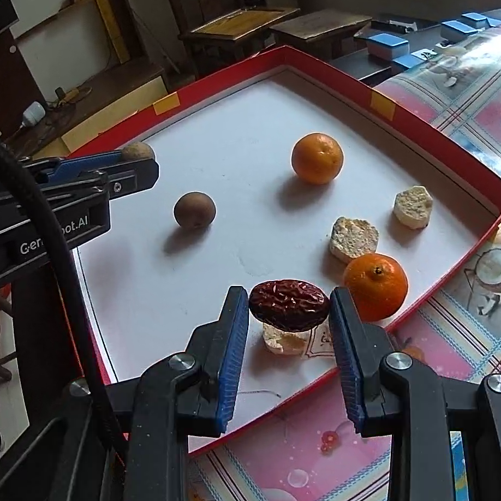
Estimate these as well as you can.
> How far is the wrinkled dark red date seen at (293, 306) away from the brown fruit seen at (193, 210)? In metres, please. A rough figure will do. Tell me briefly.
Roughly 0.11 meters in a straight line.
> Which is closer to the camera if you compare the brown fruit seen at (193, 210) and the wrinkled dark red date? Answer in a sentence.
The wrinkled dark red date sits closer.
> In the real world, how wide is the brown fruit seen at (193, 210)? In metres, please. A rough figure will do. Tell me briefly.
Somewhere near 0.03 meters.
